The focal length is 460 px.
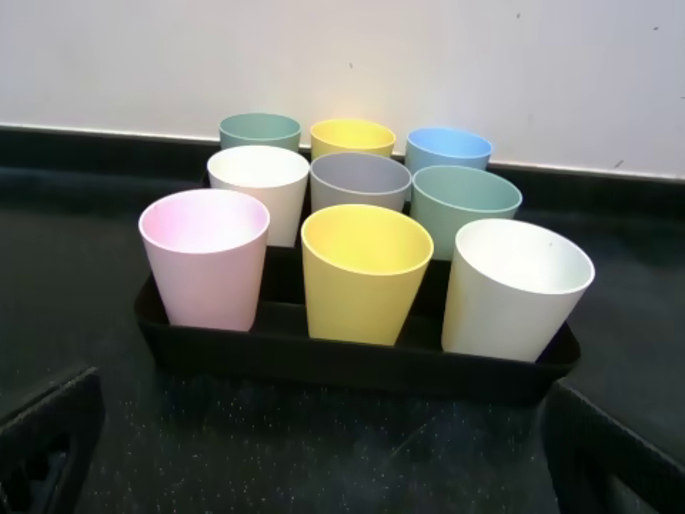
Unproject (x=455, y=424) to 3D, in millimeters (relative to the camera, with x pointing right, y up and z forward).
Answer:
(65, -97, 274)

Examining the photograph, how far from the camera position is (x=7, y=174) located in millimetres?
467

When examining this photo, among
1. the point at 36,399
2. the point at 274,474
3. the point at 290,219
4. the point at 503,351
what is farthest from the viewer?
the point at 290,219

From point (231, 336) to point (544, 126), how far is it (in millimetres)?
374

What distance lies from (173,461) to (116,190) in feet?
1.064

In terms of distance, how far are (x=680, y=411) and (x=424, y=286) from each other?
0.167 metres

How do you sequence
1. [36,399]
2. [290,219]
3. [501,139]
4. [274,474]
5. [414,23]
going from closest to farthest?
[36,399] → [274,474] → [290,219] → [414,23] → [501,139]

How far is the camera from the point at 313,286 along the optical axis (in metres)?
0.255

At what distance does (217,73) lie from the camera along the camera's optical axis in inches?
17.08

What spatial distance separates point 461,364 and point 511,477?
0.202 ft

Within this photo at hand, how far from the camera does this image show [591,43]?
16.94 inches

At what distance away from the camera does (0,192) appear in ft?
1.432

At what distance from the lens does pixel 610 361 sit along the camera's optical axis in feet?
1.079

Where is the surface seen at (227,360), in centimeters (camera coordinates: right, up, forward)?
(-6.9, -6.2, 27.1)

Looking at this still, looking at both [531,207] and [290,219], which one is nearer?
[290,219]

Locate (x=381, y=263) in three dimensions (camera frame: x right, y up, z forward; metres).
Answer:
(0.024, -0.004, 0.298)

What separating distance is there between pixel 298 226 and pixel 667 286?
32.0 centimetres

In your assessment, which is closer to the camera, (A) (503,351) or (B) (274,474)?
(B) (274,474)

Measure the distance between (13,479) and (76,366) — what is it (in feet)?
0.792

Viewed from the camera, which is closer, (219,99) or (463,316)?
(463,316)

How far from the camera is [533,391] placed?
11.00 inches

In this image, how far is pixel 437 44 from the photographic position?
1.394 ft

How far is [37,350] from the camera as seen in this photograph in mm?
280
